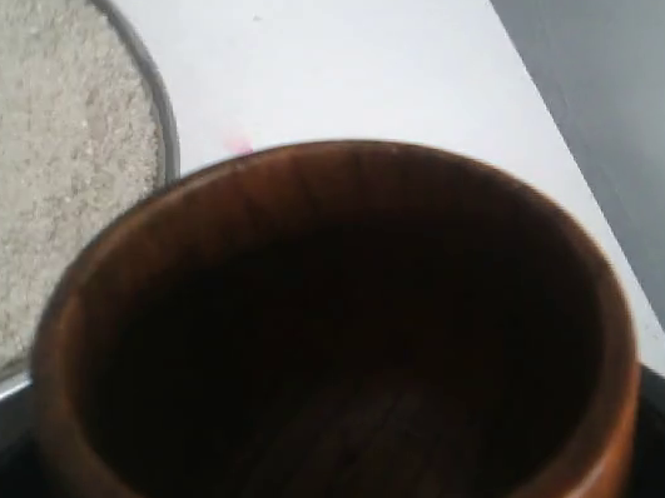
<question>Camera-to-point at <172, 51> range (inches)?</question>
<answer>14.0</answer>
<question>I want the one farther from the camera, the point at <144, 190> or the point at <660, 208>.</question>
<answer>point at <660, 208></answer>
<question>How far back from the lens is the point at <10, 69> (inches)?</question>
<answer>10.9</answer>
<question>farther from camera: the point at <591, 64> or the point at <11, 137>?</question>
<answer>point at <591, 64></answer>
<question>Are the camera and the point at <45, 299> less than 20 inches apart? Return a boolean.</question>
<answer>true</answer>
